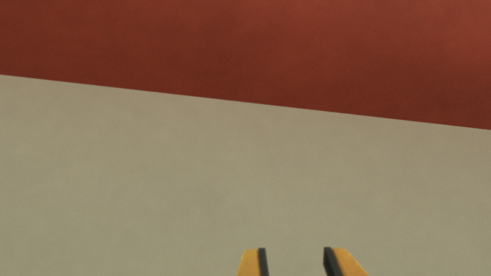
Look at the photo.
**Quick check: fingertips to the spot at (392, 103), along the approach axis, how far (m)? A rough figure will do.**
Approximately 0.17 meters.

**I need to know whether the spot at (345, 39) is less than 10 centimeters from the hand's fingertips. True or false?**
false

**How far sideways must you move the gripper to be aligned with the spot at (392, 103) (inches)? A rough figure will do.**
Close to 3 inches right.

